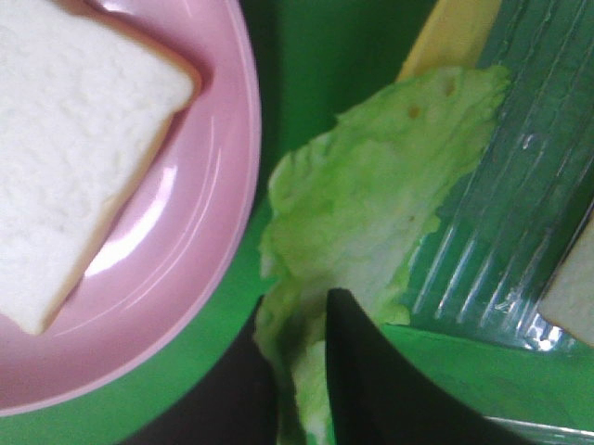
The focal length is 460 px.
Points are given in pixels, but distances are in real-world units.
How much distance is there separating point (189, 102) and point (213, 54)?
17 millimetres

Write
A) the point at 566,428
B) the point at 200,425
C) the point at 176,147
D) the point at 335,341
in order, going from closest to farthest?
the point at 200,425 < the point at 335,341 < the point at 176,147 < the point at 566,428

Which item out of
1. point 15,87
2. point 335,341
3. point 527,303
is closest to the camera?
point 335,341

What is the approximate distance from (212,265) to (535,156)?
133 millimetres

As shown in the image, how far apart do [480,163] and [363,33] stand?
0.069 m

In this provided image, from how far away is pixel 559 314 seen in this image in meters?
0.195

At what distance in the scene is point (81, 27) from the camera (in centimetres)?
13.0

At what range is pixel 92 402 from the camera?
0.665 ft

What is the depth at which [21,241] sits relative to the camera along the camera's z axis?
5.89 inches

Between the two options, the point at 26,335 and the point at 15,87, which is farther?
the point at 26,335

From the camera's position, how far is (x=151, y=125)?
14.2 centimetres

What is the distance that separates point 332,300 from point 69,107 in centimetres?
9.5

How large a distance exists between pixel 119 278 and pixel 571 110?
184 mm

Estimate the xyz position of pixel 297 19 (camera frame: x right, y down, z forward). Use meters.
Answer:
(0.000, -0.063, 0.157)

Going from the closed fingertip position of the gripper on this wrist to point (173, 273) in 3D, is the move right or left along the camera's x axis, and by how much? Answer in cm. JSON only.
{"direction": "left", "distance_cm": 4.5}

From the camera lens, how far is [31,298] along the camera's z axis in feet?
0.520

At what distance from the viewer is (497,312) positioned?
0.210 meters

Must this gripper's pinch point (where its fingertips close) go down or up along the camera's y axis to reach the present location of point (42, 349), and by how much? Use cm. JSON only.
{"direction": "down", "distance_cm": 2.3}

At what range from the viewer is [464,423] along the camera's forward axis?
0.064m

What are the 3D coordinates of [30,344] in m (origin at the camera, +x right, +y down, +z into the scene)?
(-0.100, 0.052, 0.175)

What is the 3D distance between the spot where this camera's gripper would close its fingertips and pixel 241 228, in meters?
0.044

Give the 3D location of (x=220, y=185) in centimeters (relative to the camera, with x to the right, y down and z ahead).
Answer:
(-2.6, -0.7, 15.8)

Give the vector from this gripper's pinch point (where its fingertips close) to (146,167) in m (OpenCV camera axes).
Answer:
(-0.049, -0.044, 0.030)

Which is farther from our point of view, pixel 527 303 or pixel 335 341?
pixel 527 303

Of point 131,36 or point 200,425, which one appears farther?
point 131,36

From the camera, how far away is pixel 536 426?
179mm

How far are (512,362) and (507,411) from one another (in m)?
0.037
